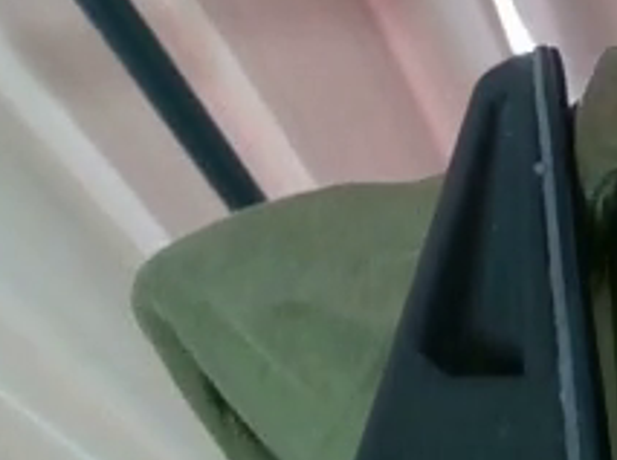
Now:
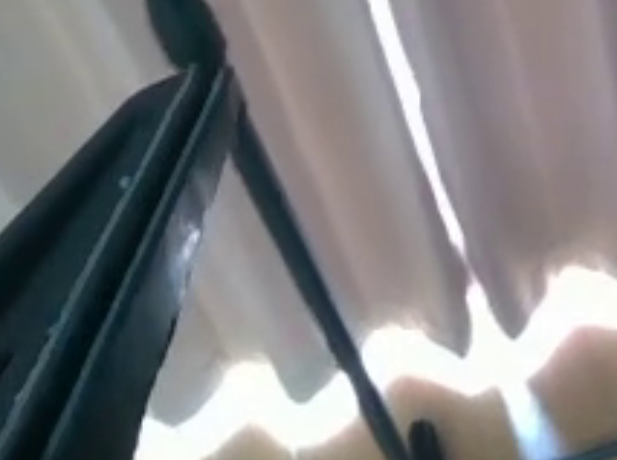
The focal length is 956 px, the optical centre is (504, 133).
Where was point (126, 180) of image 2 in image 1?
on the gripper
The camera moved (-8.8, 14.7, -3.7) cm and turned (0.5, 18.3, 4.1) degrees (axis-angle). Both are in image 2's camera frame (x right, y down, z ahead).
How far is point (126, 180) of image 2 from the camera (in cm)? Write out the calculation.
Match in image 1: it moves with the camera, so can't triangulate
Depth by eye ≈ 14.0 cm
